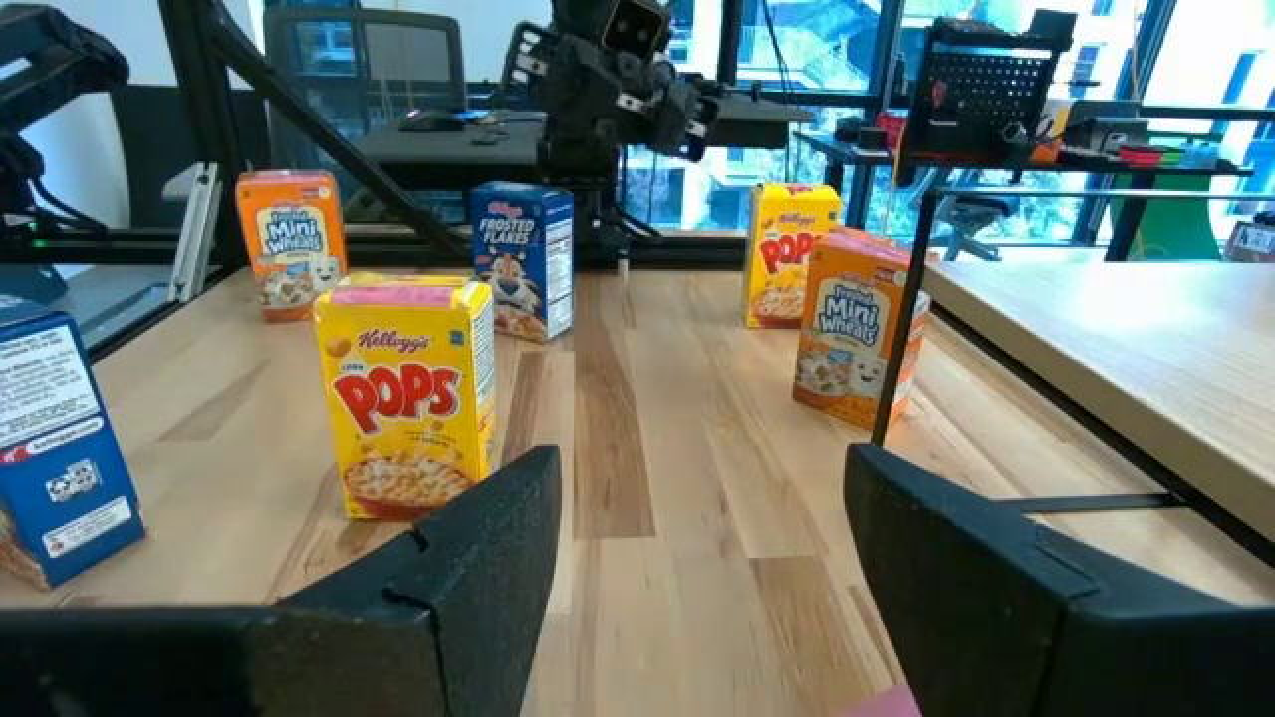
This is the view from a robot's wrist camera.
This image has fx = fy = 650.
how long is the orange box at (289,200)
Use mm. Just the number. 126
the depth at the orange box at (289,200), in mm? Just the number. 533
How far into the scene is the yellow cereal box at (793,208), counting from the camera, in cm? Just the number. 55.4
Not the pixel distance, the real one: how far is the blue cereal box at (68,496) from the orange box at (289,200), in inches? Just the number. 12.5
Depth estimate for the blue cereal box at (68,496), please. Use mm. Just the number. 286
